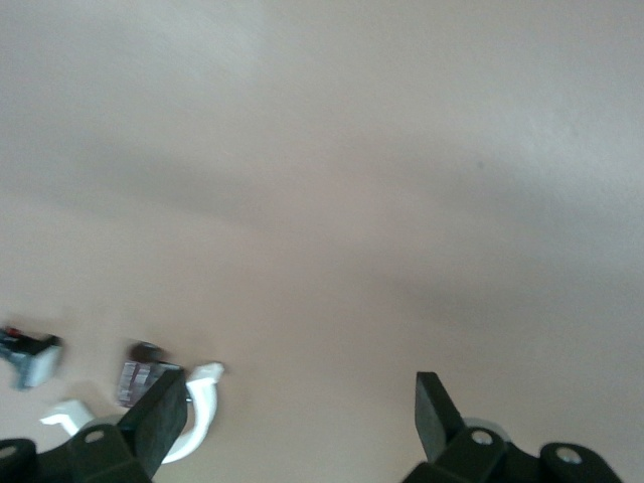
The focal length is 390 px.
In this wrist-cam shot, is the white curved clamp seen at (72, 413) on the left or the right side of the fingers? left
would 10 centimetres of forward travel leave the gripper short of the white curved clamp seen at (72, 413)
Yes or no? yes
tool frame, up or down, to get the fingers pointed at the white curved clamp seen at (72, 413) down
